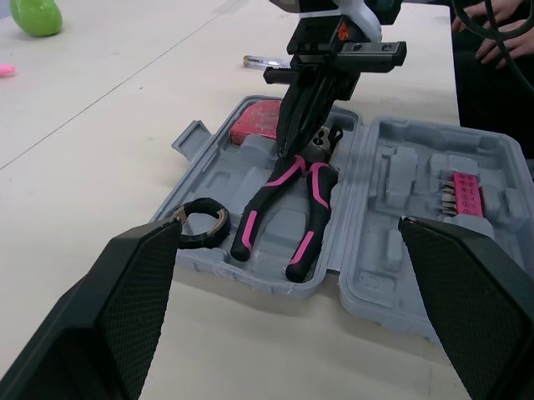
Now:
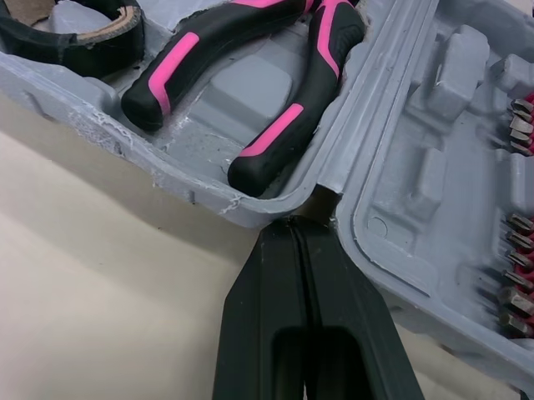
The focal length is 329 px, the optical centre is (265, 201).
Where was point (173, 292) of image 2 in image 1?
[274, 338]
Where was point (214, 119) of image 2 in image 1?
[271, 249]
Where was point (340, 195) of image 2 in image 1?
[339, 271]
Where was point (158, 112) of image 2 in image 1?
[248, 253]
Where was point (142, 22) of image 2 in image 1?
[228, 215]
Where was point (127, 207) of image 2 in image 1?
[243, 303]
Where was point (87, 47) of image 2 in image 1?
[211, 236]
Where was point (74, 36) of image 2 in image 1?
[206, 233]
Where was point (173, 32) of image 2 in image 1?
[242, 214]
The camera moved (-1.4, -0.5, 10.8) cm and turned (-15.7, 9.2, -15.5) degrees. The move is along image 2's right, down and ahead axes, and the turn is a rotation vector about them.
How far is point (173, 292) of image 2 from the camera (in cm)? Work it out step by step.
In image 1: (274, 338)
Lens distortion: small
With the camera's turn undone = (274, 338) rotated by (15.7, -9.2, 15.5) degrees = (199, 234)
Shift in y = 234 - 292 = -58 px
Pixels from centre = 234 - 201 = 33 px
Depth = (focal length × move down - pixels from centre × move ahead) / shift = (329 × (-0.5) - 33 × 10.8) / (-58) = (-164.5 - 356.4) / (-58) = -520.9 / (-58) = 9.0 cm
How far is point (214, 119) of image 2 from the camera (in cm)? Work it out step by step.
In image 1: (271, 249)
Lens distortion: small
With the camera's turn undone = (271, 249) rotated by (15.7, -9.2, 15.5) degrees = (217, 152)
Shift in y = 152 - 119 = 33 px
Pixels from centre = 152 - 201 = -49 px
Depth = (focal length × move down - pixels from centre × move ahead) / shift = (329 × (-0.5) - (-49) × 10.8) / 33 = (-164.5 - (-529.2)) / 33 = 364.7 / 33 = 11.1 cm
